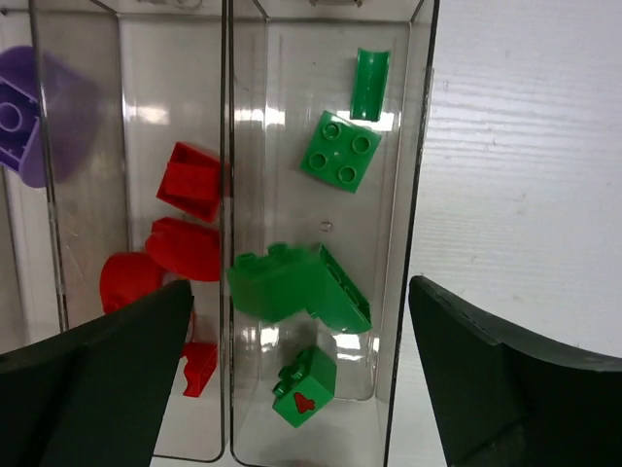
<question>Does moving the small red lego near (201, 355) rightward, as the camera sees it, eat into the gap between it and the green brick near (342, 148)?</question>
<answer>yes</answer>
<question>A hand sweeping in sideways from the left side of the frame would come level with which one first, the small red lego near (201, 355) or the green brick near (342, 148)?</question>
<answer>the small red lego</answer>
